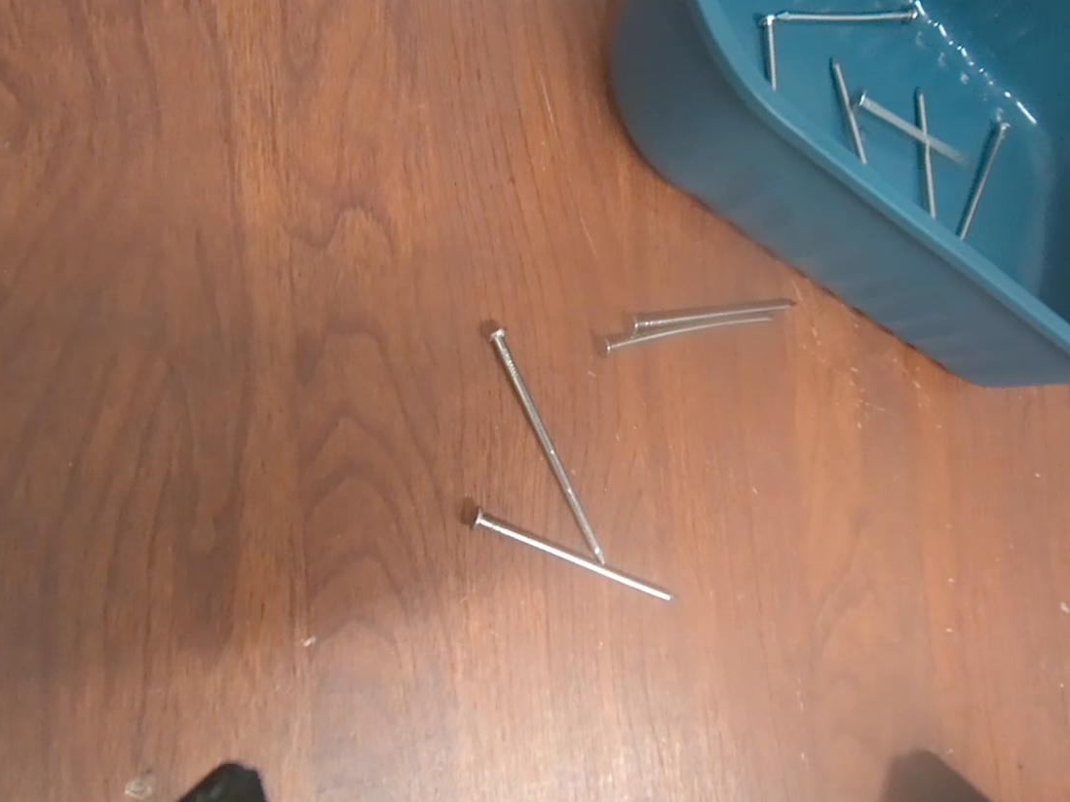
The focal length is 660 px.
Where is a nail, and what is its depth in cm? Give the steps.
Location: (495, 334)
Edges: (494, 328), (594, 558)
Size in the image = sqrt((594 - 494)**2 + (558 - 328)**2) = 251 px
True size ~ 7.3 cm
Distance from the camera = focal length * true size / size in the image = 660 * 7.3 / 251 = 19.2 cm
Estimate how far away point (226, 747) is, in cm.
15.9
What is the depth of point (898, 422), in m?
0.265
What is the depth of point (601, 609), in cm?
20.5
